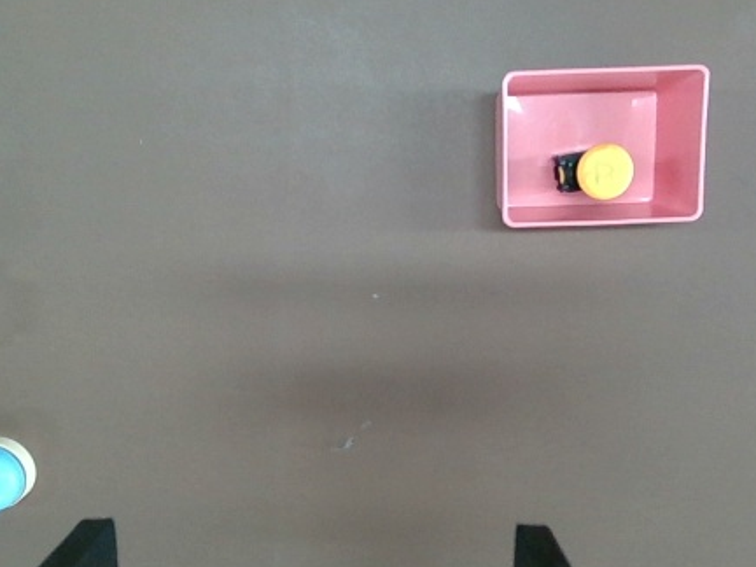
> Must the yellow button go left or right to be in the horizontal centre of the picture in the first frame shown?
left
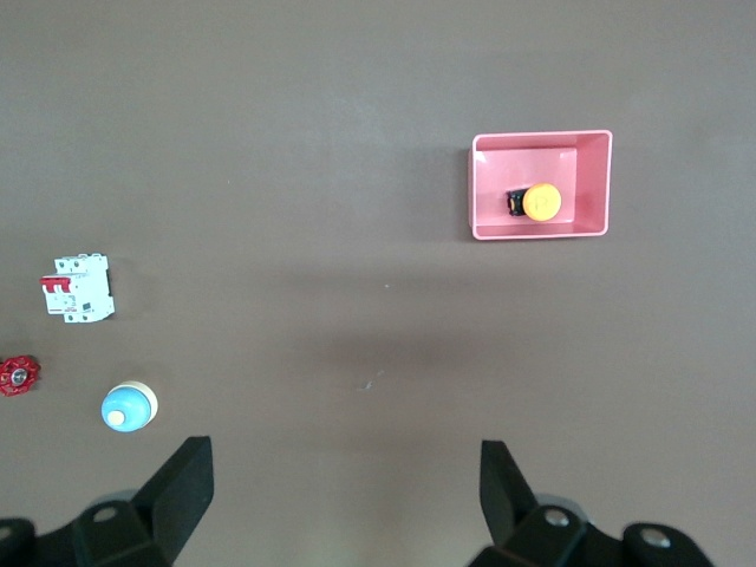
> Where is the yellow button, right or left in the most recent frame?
right
